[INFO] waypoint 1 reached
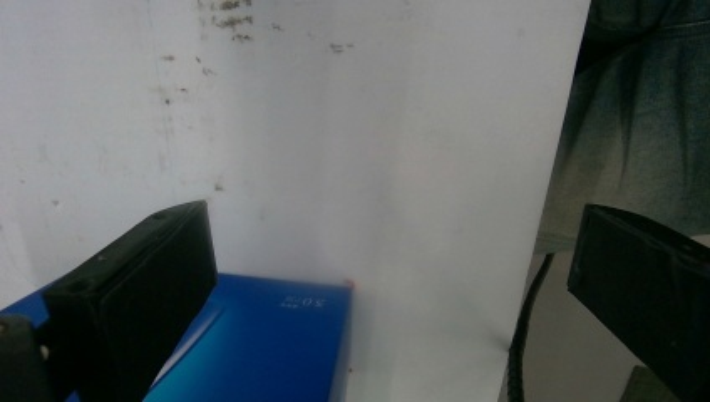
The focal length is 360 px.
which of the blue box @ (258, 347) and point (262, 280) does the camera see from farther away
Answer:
point (262, 280)
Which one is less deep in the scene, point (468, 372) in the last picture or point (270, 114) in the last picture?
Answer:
point (270, 114) in the last picture
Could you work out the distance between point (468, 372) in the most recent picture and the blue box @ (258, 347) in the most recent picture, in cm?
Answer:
20.1
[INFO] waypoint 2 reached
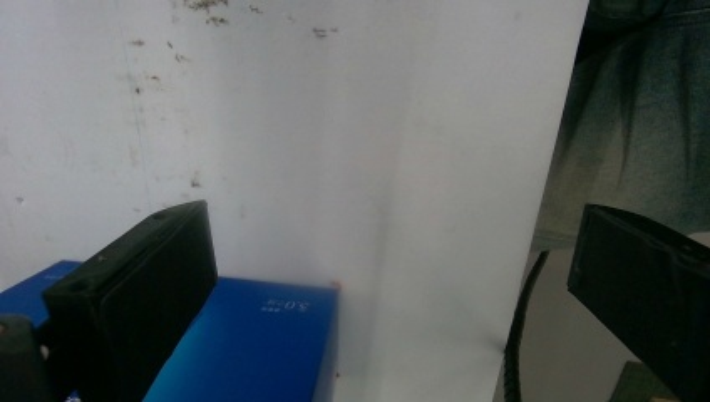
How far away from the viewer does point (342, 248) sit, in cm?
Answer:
28.6
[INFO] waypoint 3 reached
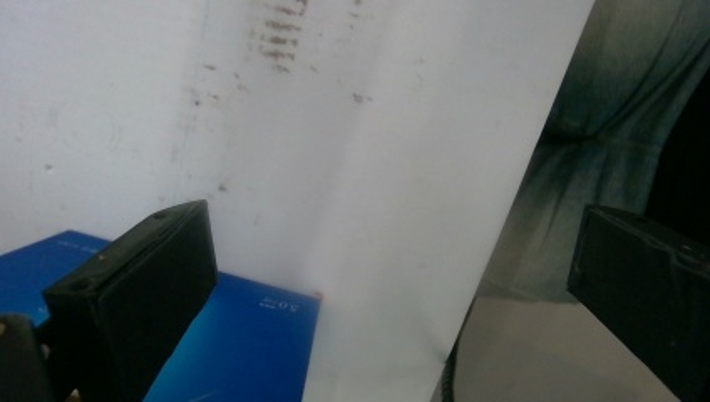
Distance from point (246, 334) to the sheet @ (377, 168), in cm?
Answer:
17.2
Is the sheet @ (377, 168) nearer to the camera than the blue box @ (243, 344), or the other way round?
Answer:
blue box
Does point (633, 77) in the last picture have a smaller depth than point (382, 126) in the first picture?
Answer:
Nope
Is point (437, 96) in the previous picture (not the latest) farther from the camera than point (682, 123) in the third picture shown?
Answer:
Nope
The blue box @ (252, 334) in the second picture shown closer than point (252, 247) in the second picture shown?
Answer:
Yep
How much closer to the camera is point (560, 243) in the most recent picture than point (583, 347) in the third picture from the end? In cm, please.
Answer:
60.5
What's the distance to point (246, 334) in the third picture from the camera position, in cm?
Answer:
27.2
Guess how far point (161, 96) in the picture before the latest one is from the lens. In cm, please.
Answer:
25.7
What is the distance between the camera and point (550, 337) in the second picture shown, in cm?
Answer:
105.9
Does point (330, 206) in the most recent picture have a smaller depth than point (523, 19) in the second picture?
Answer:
Nope
